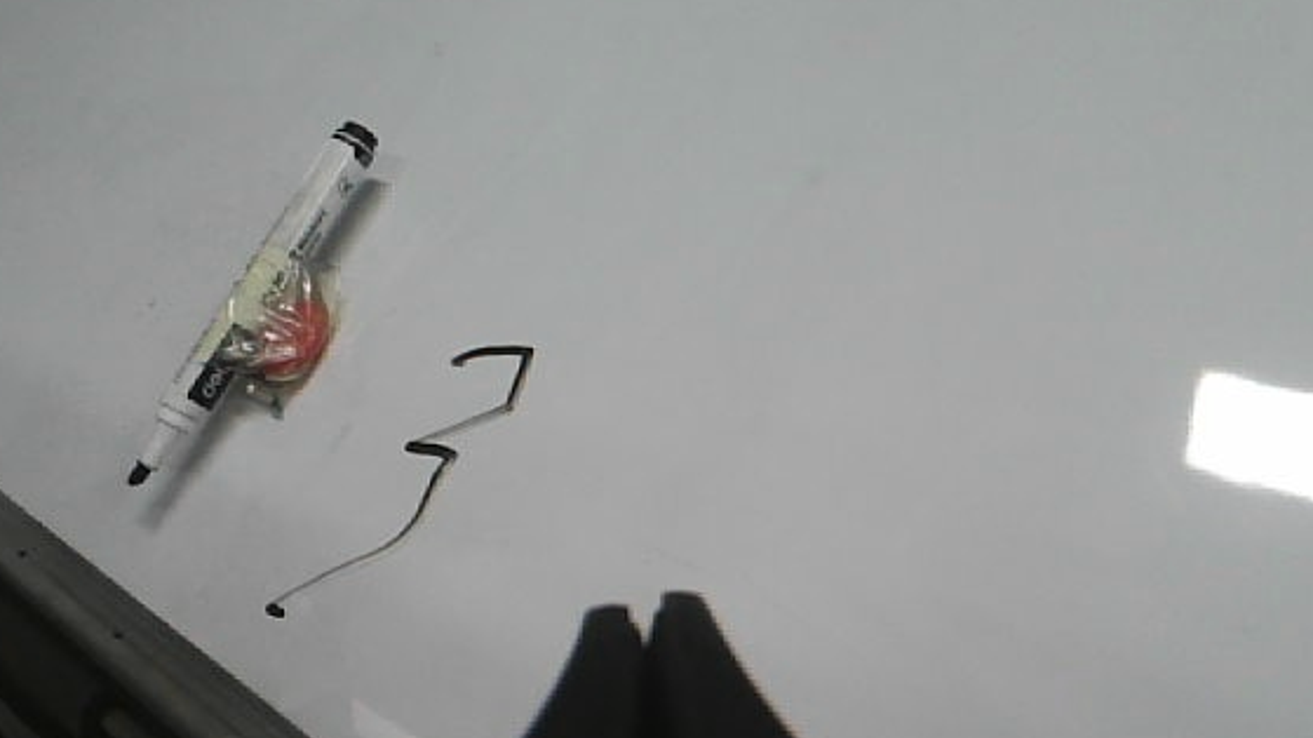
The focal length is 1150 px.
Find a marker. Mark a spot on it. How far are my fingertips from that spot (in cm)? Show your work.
Where the fingertips would meet: pixel (657, 684), depth ~ 11.7 cm
Marker: pixel (337, 175), depth ~ 39.8 cm
Forward = object depth - fingertip depth = 39.8 - 11.7 = 28.1 cm
Right of the fingertips ~ -10.9 cm
Down from the fingertips ~ -10.0 cm
Distance = sqrt(forward**2 + right**2 + down**2) = sqrt(28.1**2 + (-10.9)**2 + (-10.0)**2) = 31.8 cm
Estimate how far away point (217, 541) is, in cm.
36.9
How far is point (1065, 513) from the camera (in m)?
0.268
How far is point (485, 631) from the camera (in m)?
0.316
